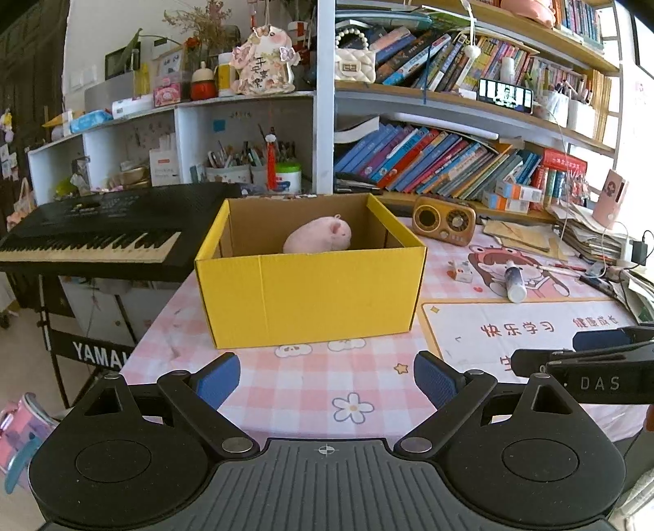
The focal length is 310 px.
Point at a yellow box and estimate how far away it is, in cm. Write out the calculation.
Location: (311, 294)
Endpoints: (196, 276), (425, 261)
Apparent size = √((425 - 196)² + (276 - 261)²) = 229 px
True size ≈ 23.8 cm
Distance from the camera = focal length · true size / apparent size = 310 · 23.8 / 229 = 32.2 cm
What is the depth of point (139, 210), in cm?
64.5
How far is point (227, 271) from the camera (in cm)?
28.6
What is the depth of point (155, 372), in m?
0.30
